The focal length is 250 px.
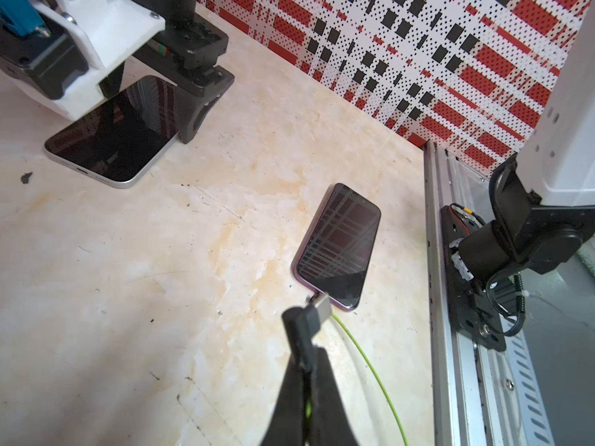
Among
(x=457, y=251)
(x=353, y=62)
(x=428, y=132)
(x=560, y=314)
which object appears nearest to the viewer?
(x=457, y=251)

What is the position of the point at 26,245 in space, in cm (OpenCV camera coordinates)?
(-18.2, 1.4, 17.6)

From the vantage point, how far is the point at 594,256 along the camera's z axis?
491mm

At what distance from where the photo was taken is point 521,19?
1.255ft

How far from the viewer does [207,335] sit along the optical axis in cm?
18.6

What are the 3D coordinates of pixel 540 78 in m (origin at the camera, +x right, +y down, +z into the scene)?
(0.424, -0.237, 0.418)

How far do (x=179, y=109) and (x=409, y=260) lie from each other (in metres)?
0.30

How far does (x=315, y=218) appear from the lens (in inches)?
11.22

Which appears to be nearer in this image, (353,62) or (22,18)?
(22,18)

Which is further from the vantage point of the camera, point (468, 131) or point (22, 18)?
point (468, 131)

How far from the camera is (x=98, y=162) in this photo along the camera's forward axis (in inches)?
8.80

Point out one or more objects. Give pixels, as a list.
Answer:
- black plug [311,320]

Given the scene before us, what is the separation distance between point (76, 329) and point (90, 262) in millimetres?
43

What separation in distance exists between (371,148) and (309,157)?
0.14 meters

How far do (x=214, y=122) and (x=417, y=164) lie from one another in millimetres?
358

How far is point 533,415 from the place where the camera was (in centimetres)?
24.8

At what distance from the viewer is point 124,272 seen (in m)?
0.19

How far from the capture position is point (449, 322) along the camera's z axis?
27.6 cm
